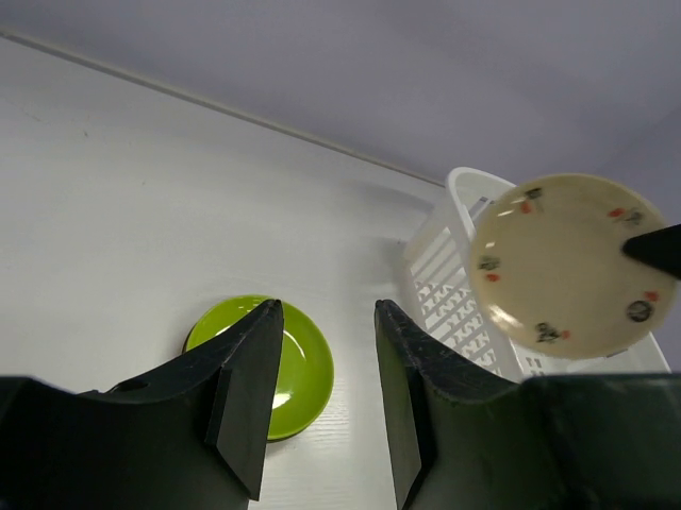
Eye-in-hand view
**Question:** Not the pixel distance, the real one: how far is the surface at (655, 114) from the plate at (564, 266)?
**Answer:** 72.6 cm

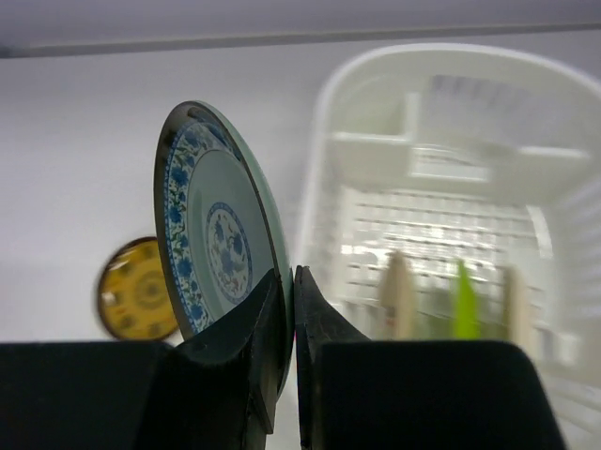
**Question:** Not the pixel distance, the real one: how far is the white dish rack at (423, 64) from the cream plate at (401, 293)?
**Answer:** 25.0 cm

